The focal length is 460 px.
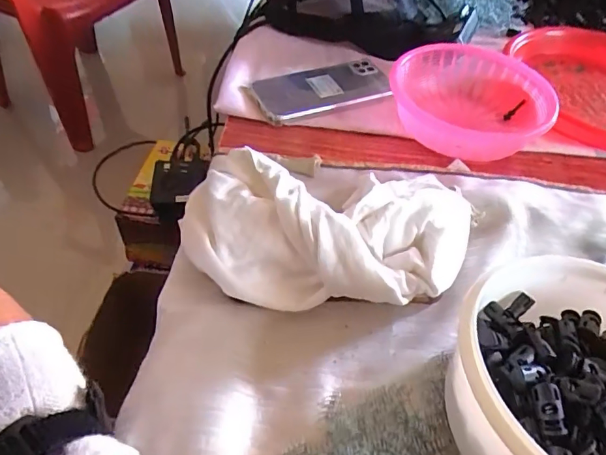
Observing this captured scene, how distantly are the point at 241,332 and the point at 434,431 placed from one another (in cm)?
14.5

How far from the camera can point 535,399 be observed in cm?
25.2

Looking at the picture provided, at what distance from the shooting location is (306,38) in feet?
2.293

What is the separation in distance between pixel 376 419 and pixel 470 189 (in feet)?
0.798

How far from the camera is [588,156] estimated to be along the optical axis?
503mm

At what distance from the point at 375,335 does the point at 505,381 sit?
0.321 feet

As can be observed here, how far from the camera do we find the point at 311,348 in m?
0.329

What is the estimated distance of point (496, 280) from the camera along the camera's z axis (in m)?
0.305

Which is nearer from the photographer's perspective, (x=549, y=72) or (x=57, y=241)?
(x=549, y=72)

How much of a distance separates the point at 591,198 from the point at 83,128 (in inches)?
33.61

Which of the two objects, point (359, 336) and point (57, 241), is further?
point (57, 241)

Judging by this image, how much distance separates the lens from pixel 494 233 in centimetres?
40.2

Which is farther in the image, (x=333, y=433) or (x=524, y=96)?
(x=524, y=96)

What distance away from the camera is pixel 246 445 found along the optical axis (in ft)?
0.917

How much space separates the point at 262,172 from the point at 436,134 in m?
0.195

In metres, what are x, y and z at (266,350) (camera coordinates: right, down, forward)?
(-0.025, 0.087, 0.326)

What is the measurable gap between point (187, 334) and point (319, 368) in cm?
9.7

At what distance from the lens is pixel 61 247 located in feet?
5.067

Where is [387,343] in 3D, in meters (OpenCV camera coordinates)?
(0.062, 0.084, 0.333)

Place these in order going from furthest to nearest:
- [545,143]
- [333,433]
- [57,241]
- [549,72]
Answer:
[57,241], [549,72], [545,143], [333,433]

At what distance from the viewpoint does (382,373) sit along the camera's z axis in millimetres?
317

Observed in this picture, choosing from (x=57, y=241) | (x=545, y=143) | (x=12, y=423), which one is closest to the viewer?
(x=12, y=423)

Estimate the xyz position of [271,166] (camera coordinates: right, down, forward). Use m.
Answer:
(-0.024, -0.048, 0.371)
